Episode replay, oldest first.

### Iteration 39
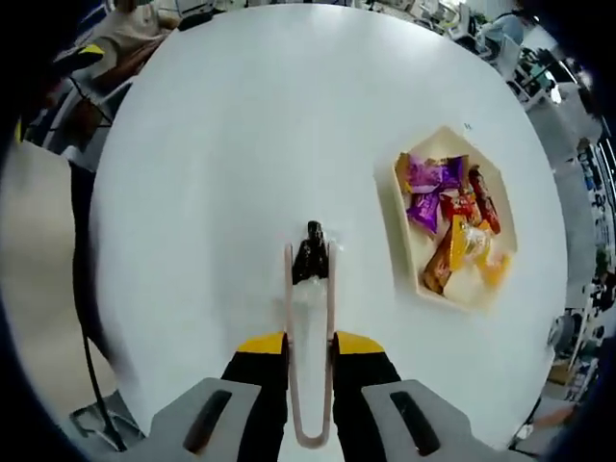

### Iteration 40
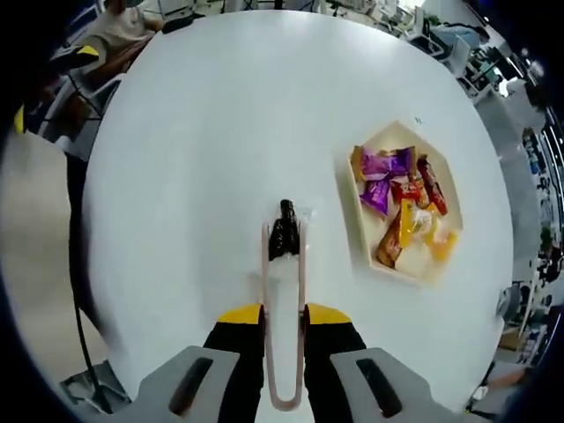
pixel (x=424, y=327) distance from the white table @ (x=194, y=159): 396 mm
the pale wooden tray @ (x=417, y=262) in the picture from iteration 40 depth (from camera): 184 mm
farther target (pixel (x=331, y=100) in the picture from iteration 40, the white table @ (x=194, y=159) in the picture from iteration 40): Pixel (x=331, y=100) in the picture from iteration 40
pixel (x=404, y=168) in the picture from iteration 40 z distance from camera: 165 mm
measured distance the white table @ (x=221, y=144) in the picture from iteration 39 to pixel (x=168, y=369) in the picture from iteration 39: 251 mm
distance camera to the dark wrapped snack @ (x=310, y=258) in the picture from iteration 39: 132 mm
